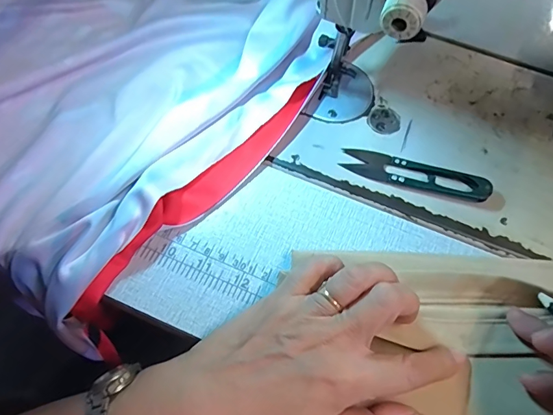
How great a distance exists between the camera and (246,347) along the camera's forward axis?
0.22m

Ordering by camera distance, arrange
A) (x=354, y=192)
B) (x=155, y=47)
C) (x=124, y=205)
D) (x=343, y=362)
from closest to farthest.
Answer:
1. (x=343, y=362)
2. (x=124, y=205)
3. (x=354, y=192)
4. (x=155, y=47)

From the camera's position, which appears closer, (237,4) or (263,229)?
(263,229)

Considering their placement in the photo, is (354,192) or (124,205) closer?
(124,205)

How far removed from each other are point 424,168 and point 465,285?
88mm

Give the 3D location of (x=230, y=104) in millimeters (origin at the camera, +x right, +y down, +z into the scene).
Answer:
(-33, -74, 302)

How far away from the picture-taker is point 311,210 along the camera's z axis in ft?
0.94

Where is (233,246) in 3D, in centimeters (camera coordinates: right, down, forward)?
(-2.7, 2.5, 27.0)

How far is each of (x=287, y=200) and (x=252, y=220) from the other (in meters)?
0.03

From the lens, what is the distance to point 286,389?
0.20 meters

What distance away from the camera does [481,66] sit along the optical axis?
35.0 cm

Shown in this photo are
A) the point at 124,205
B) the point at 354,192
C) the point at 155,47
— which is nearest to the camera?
the point at 124,205

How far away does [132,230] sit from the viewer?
9.95 inches

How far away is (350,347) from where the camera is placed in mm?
211

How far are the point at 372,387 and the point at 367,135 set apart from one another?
17.9cm

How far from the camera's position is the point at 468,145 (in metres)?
0.31

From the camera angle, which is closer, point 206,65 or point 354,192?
point 354,192

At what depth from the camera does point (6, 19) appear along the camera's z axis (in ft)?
1.10

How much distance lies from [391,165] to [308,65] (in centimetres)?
10.7

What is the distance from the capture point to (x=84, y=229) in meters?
0.25

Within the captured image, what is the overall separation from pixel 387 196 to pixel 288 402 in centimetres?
15.4

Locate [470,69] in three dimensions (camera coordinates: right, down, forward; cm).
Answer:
(16.1, -11.4, 34.9)

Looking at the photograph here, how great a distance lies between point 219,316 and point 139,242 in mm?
66
